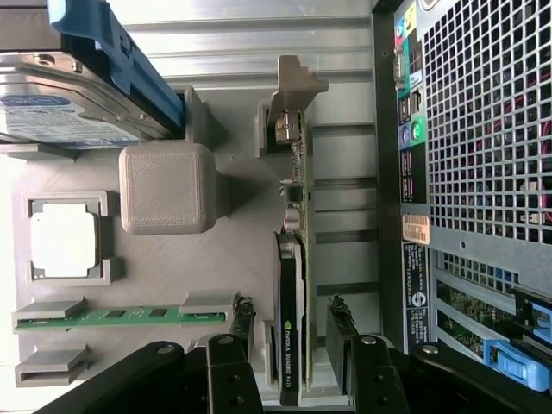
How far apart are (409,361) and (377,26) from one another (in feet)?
0.723

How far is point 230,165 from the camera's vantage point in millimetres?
247

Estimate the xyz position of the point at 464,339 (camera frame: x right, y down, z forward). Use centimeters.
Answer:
(11.2, 7.6, 19.9)

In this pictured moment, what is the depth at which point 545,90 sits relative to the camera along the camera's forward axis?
11.4 centimetres

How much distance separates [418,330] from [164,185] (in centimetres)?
21.4

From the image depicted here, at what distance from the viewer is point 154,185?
106mm

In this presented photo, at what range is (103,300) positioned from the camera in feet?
0.808

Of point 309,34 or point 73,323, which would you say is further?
point 309,34

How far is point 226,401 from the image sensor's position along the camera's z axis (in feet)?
0.249

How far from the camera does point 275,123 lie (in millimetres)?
194

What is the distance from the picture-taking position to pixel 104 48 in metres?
0.100

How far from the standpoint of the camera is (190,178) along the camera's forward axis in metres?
0.106

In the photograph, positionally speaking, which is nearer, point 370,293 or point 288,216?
point 288,216

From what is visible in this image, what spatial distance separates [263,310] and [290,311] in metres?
0.081

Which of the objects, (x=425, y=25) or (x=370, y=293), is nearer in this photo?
(x=425, y=25)

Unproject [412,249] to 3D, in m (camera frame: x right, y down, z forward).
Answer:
(0.097, 0.027, 0.238)

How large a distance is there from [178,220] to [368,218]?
0.587 ft
